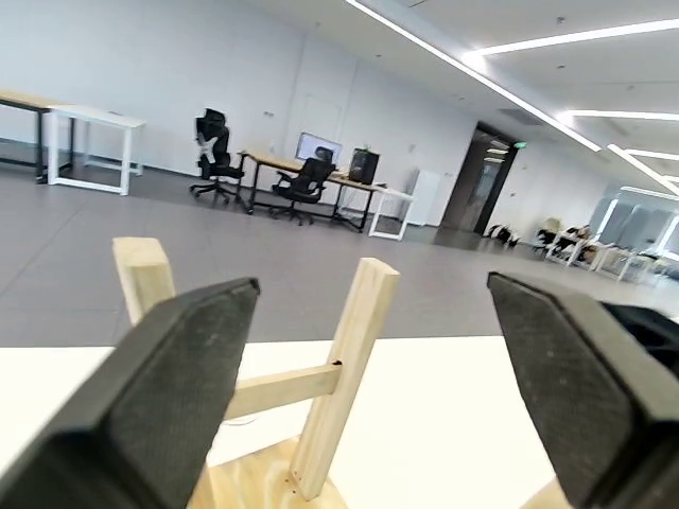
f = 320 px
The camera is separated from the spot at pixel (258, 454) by 29.3 cm.
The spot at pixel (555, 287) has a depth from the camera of 7.4 cm.
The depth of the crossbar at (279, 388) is 20.2 cm.
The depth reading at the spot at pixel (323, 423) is 25.1 cm.
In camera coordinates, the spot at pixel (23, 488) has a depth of 3.9 cm.
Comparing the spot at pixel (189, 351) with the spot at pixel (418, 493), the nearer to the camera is the spot at pixel (189, 351).
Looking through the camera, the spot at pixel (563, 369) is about 6.3 cm away.
